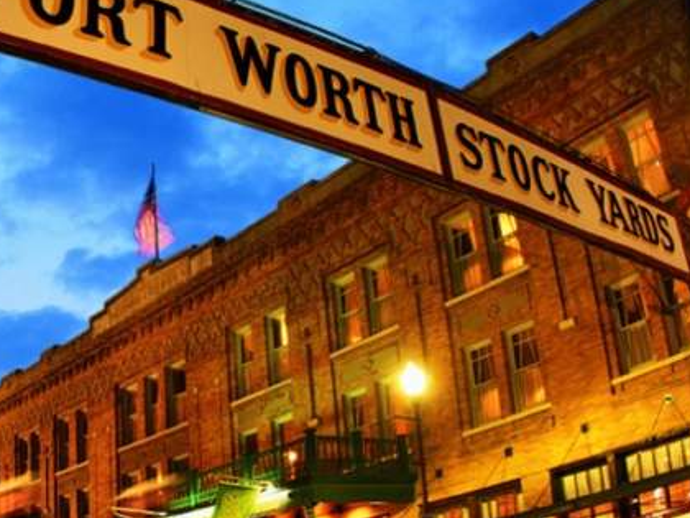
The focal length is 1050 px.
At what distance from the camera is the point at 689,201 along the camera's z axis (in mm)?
13467

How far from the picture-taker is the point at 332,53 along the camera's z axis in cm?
718

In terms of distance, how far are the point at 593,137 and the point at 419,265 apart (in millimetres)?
5501

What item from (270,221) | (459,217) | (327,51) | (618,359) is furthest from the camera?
(270,221)

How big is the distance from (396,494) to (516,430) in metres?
3.61

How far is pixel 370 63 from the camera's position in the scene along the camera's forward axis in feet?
24.5

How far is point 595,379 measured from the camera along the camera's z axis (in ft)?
71.6

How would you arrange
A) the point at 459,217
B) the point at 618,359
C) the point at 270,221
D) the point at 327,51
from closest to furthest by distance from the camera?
the point at 327,51 < the point at 618,359 < the point at 459,217 < the point at 270,221

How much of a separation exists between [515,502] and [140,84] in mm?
18898

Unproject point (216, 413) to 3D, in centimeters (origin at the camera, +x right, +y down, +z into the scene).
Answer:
(-390, 467, 3165)

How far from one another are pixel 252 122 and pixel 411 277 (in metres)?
20.1

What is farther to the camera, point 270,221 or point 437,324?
point 270,221

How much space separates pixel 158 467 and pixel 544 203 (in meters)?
26.9

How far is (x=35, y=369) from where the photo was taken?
42.3 meters

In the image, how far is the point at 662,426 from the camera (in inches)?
805

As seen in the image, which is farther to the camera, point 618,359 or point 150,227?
point 150,227

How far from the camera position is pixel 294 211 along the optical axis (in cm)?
3037

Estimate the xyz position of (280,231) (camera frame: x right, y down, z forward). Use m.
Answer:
(-1.88, -0.81, 30.45)

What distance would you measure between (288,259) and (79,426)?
13585 millimetres

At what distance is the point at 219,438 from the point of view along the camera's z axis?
31310mm

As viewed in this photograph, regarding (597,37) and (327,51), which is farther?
(597,37)

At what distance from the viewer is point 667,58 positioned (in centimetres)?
2177

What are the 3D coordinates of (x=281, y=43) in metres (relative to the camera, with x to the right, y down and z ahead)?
(-0.41, -1.40, 6.86)
